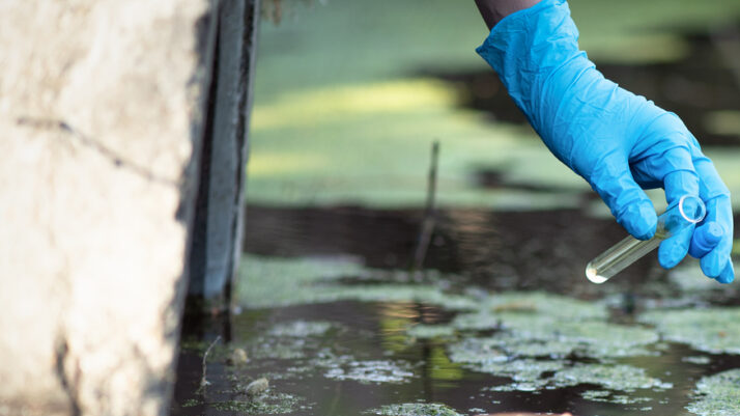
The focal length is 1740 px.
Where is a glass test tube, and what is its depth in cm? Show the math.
Position in the image: (639, 248)
Edges: (587, 277), (703, 201)
Size in pixels = sqrt((703 - 587)^2 + (277 - 201)^2) = 139 px
Real size: about 9.6 cm
Depth = focal length * real size / size in pixels = 1740 * 9.6 / 139 = 120.2 cm
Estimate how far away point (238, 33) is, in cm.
135.5
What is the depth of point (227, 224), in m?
1.42
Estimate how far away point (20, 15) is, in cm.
97.9
